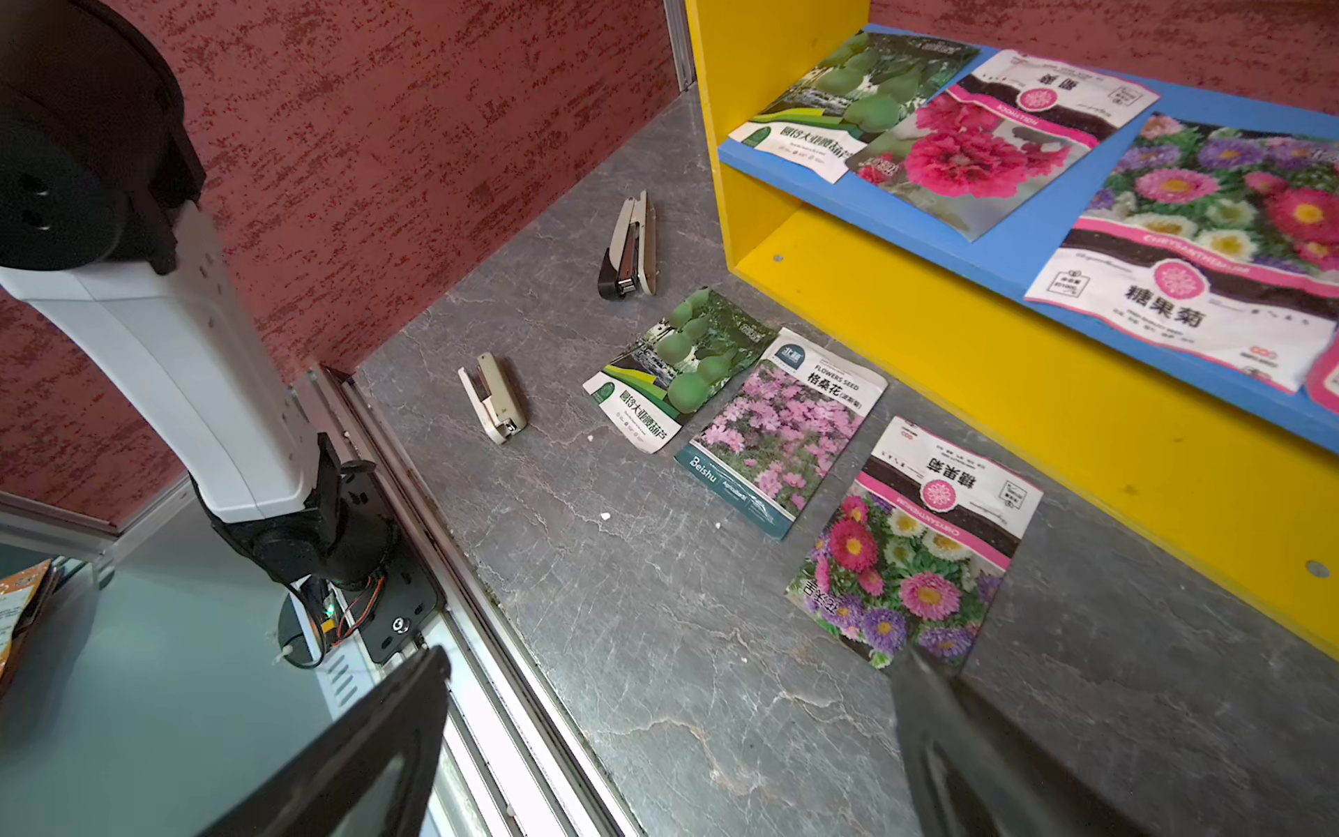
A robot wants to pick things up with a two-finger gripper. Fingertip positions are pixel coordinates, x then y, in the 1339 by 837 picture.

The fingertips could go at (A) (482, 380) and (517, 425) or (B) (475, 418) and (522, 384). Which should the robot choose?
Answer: B

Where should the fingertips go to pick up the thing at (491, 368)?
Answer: [[465, 424], [532, 380]]

